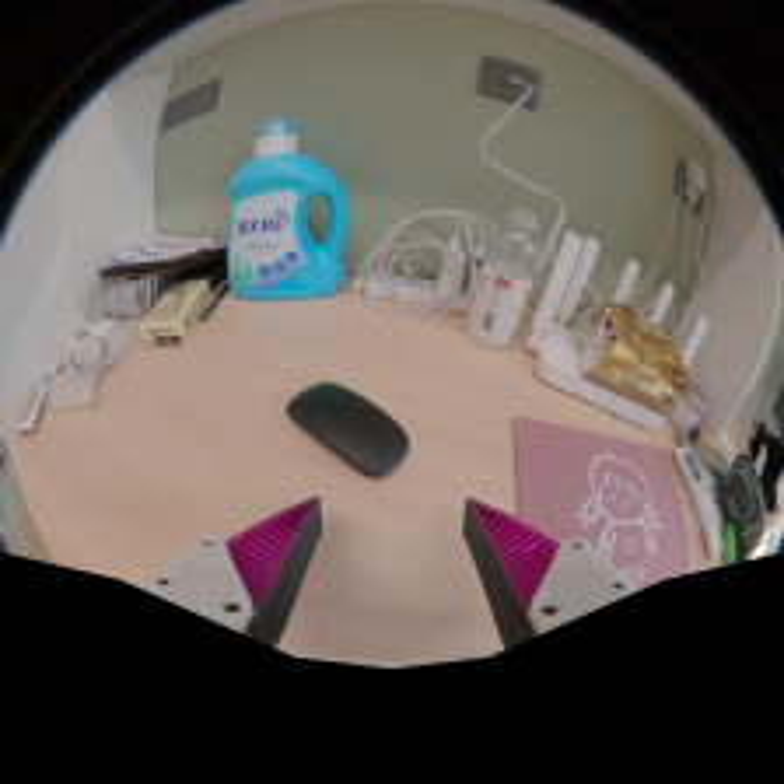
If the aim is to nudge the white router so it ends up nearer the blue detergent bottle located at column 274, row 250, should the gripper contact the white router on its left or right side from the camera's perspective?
Right

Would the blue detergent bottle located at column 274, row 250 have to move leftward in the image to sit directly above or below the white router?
No

